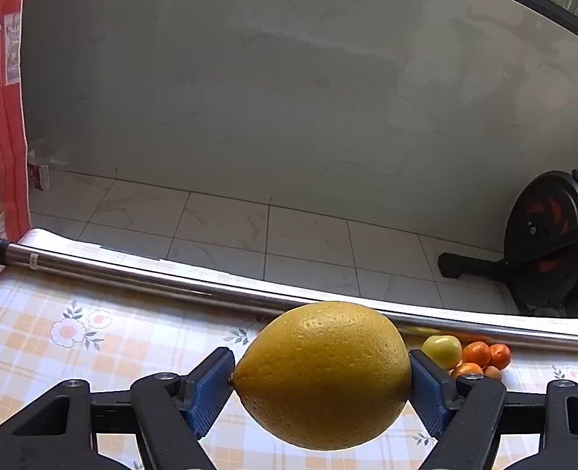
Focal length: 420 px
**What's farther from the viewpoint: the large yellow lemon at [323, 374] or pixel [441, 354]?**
pixel [441, 354]

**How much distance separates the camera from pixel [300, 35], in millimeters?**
about 1183 mm

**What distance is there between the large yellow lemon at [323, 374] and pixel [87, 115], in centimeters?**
about 148.3 cm

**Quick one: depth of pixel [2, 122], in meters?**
about 0.675 m

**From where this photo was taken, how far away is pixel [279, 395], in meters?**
about 0.121 m

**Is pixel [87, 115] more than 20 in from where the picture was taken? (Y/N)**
Y

